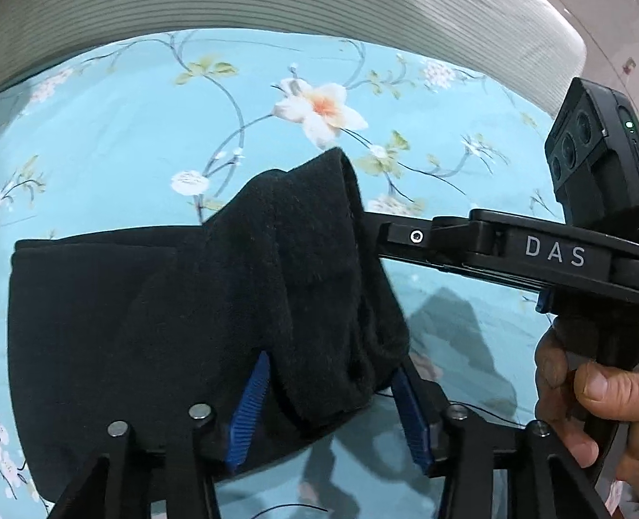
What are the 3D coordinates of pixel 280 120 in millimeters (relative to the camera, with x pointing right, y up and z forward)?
(-37, 131, 253)

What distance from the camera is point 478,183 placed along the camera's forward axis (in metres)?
0.308

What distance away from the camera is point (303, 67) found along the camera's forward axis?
30.0 centimetres

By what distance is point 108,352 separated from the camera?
142mm

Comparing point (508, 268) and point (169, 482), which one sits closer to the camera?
point (169, 482)

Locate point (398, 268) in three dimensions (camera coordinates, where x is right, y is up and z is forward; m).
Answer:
(0.063, -0.007, 0.228)

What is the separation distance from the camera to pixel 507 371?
0.700 ft

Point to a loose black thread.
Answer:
[277, 506]

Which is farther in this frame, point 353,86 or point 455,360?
point 353,86

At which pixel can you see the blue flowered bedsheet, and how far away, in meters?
(145,117), 0.232 meters

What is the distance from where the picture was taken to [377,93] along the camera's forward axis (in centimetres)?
32.9

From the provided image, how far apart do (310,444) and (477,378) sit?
146mm

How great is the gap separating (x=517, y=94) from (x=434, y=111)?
1.211ft

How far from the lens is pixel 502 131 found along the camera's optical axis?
403mm

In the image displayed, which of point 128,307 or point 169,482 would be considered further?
point 128,307

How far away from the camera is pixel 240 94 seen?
0.255m

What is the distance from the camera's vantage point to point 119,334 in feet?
0.485

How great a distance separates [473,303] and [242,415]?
0.729 feet

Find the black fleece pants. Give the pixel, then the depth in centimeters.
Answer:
(154, 321), 14.8 centimeters

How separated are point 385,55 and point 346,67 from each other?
107mm
